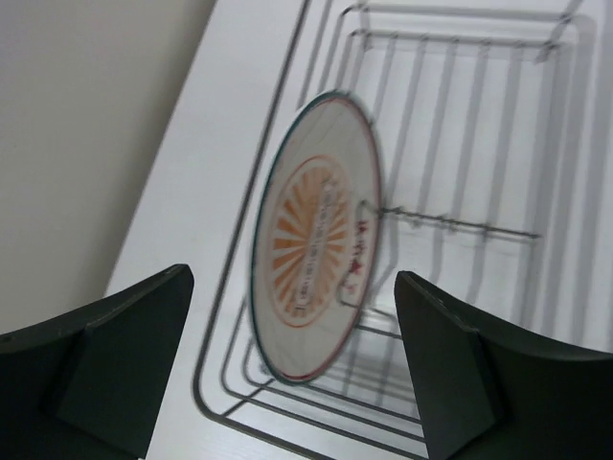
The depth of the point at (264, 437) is 25.2cm.
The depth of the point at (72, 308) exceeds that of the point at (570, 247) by 7.3cm.
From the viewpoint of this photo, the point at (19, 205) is 32.5cm away.
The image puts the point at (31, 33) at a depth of 30.4cm.
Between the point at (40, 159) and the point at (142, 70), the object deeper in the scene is the point at (142, 70).
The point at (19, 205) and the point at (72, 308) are 13.0cm apart.
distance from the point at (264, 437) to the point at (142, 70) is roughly 39.7cm
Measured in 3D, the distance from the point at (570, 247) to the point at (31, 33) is 49.1cm.
